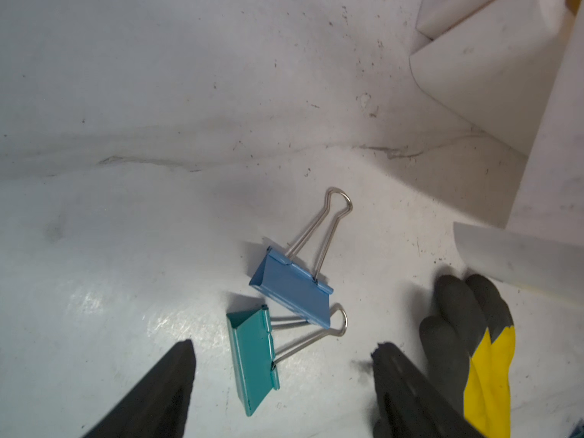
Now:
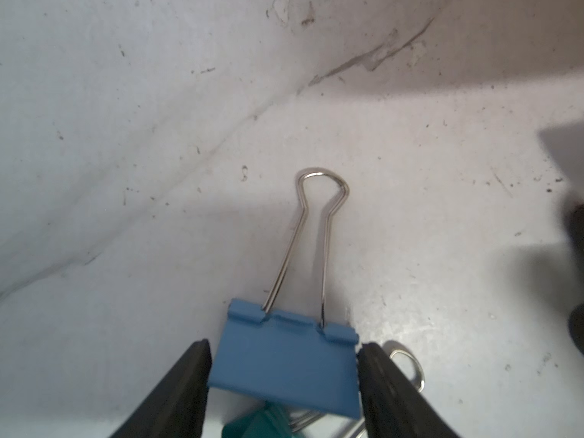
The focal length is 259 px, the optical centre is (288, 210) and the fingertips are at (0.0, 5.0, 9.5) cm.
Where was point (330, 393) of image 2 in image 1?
[314, 313]
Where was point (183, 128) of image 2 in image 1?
[287, 128]
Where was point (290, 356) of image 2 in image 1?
[297, 283]
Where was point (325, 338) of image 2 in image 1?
[316, 286]
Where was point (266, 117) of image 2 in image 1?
[332, 149]
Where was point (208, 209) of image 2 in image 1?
[279, 180]
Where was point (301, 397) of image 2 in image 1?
[299, 308]
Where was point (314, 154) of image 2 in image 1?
[345, 184]
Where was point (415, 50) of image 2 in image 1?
[411, 161]
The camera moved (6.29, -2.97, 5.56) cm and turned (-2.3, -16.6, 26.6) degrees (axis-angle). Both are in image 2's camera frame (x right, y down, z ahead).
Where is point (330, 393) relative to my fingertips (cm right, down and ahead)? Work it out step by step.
In image 1: (314, 313)
Lens distortion: small
With the camera's turn undone = (314, 313) rotated by (2.3, 16.6, -26.6) degrees = (437, 269)
Parallax in y = 269 - 393 = -124 px
Pixels from centre = 269 - 210 = 59 px
Depth = (focal length × move down - pixels from centre × move ahead) / parallax = (259 × (-2.97) - 59 × 5.56) / (-124) = (-769.23 - 328.04) / (-124) = -1097.27 / (-124) = 8.8 cm
Right of the camera ≈ 1.4 cm
Down from the camera ≈ 5.9 cm
From the fingertips = (right, down, depth) - fingertips = (1.4, 5.9, 8.8) - (0.0, 5.0, 9.5) = (1.4, 0.9, -0.7) cm
Between the fingers? yes
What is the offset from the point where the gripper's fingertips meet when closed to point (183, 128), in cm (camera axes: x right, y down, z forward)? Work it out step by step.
In image 1: (287, 128)
Lens distortion: small
With the camera's turn undone = (287, 128) rotated by (2.3, 16.6, -26.6) degrees = (321, 107)
Parallax in x = 321 - 183 = 138 px
Pixels from centre = 321 - 288 = 33 px
Depth = (focal length × move right - pixels from centre × move ahead) / parallax = (259 × 6.29 - 33 × 5.56) / 138 = (1629.11 - 183.48) / 138 = 1445.63 / 138 = 10.5 cm
Right of the camera ≈ -4.3 cm
Down from the camera ≈ -3.1 cm
From the fingertips = (right, down, depth) - fingertips = (-4.3, -3.1, 10.5) - (0.0, 5.0, 9.5) = (-4.3, -8.1, 1.0) cm
Between the fingers? no
